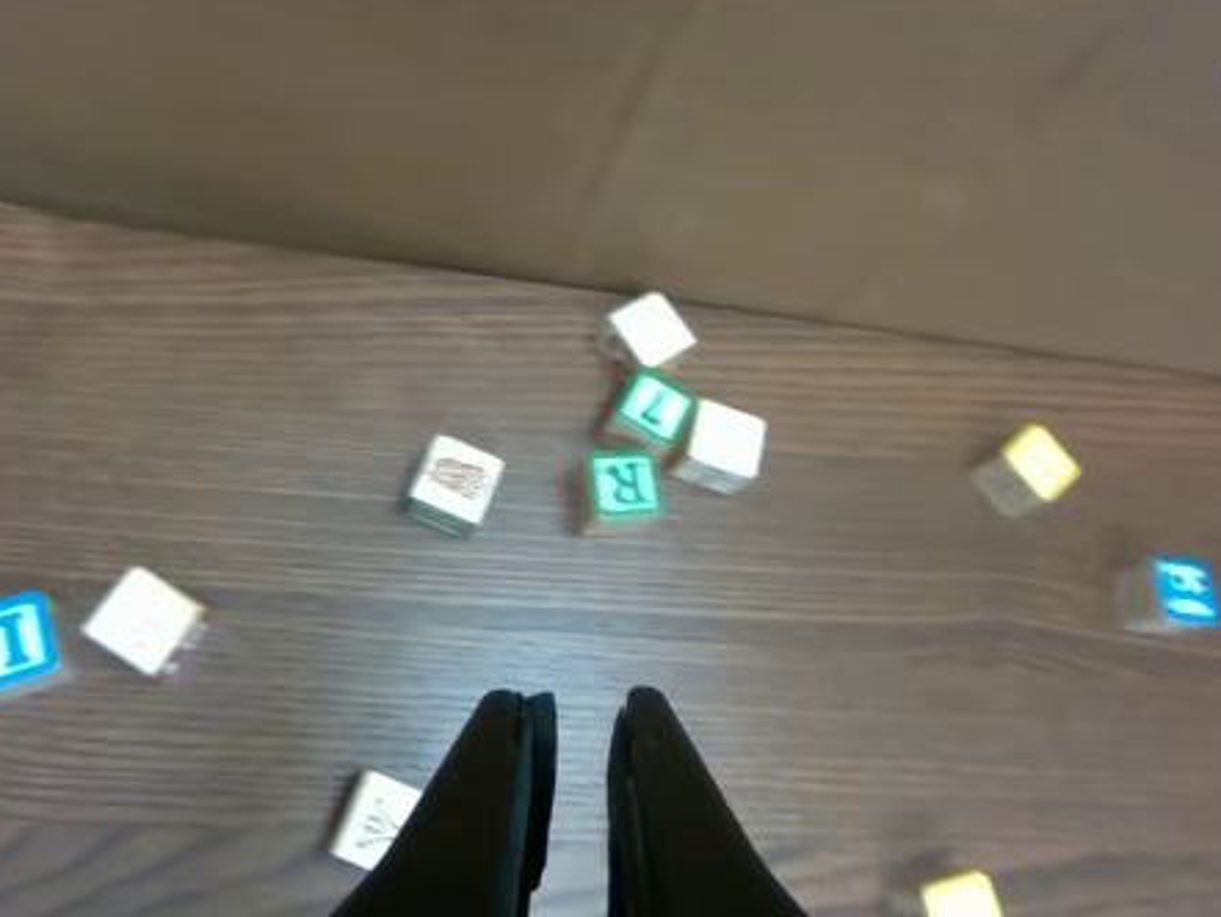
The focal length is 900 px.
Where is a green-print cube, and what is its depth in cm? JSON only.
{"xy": [656, 404], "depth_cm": 41.8}
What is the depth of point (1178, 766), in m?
0.441
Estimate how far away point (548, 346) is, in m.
0.452
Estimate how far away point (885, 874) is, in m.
0.390
